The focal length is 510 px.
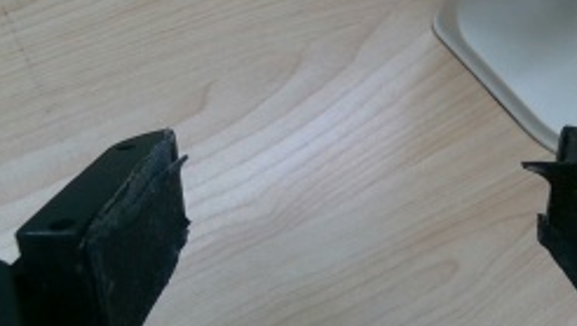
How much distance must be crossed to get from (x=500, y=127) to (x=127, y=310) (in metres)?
0.213

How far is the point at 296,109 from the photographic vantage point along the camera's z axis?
0.811ft

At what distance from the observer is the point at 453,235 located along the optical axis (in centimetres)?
21.6

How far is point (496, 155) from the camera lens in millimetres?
238

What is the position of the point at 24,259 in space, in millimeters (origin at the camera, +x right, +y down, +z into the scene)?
(-36, 13, 74)

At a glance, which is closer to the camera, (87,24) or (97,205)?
(97,205)

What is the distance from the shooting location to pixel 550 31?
10.41 inches

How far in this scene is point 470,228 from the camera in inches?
8.58

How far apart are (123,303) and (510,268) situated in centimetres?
17.7

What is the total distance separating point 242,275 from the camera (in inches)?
8.06

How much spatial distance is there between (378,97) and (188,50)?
9.8 cm

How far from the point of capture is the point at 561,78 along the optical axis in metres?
0.249

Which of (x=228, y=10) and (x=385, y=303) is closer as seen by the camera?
(x=385, y=303)

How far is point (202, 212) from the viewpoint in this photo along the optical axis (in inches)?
8.58

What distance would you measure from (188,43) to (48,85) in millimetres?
68

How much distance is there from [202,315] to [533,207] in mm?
152

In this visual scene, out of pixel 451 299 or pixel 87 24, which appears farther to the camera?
pixel 87 24

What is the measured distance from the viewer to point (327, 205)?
22.2 cm

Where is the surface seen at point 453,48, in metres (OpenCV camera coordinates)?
(0.089, -0.062, 0.267)

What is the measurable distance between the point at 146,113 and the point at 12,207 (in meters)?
0.067

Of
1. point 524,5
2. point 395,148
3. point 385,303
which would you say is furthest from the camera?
point 524,5

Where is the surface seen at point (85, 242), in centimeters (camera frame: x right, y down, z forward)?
(-2.8, 1.1, 7.3)

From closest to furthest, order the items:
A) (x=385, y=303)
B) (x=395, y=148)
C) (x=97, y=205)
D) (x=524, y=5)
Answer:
1. (x=97, y=205)
2. (x=385, y=303)
3. (x=395, y=148)
4. (x=524, y=5)
